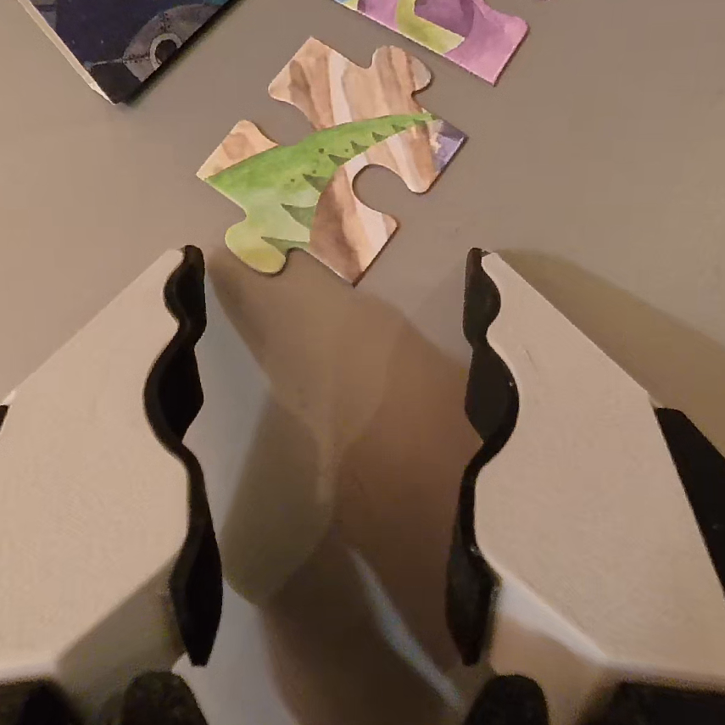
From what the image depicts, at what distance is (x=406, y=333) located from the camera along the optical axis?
0.151 m

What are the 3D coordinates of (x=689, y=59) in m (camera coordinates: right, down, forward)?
(0.077, -0.072, 0.161)

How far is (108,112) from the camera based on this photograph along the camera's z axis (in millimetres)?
163

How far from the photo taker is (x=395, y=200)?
157 millimetres

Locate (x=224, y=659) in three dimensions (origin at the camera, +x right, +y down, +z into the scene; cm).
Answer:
(-2.8, 5.9, 14.0)

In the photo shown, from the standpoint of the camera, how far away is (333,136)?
0.160 metres

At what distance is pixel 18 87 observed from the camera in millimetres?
164

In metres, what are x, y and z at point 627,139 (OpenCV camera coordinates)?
(0.061, -0.052, 0.158)

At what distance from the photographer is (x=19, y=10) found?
0.552 feet

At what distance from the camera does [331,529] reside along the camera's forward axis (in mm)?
144

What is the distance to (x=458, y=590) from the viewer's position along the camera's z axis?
0.127 m

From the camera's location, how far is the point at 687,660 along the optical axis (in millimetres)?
65
